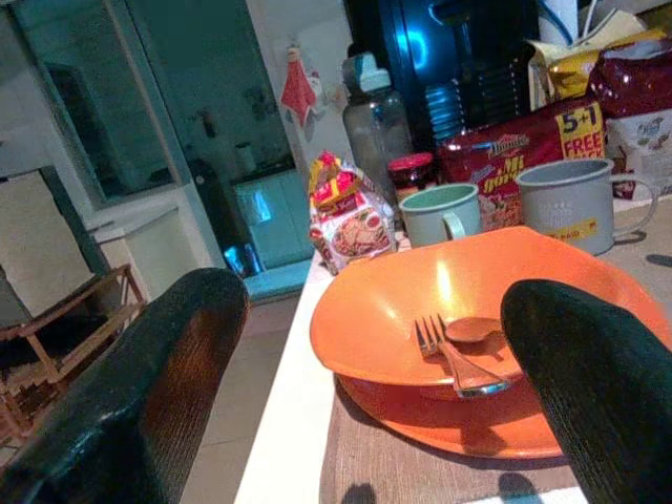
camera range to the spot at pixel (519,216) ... 51 cm
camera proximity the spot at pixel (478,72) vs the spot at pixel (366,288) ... The spot at pixel (366,288)
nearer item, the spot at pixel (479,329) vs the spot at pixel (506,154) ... The spot at pixel (479,329)
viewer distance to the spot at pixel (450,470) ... 23 cm
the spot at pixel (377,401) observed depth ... 27 cm
